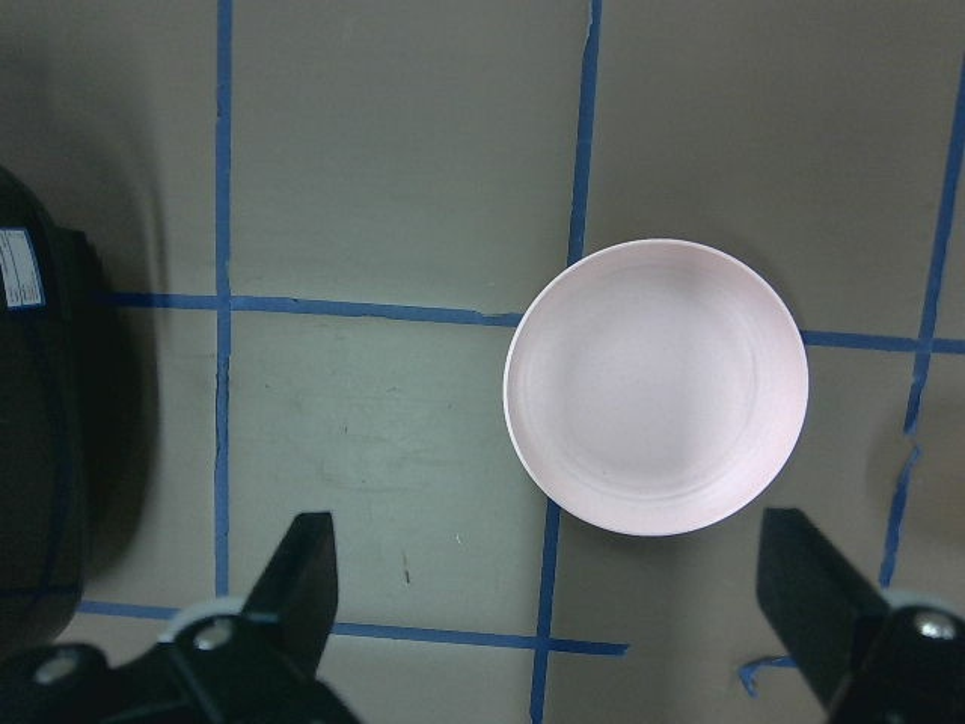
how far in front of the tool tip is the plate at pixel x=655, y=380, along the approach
31.5 cm

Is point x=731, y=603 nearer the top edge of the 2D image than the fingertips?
no

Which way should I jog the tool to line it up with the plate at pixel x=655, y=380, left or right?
right

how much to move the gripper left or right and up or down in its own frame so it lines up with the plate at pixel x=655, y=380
right 8.9 cm, down 4.1 cm

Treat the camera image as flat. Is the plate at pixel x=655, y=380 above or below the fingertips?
above

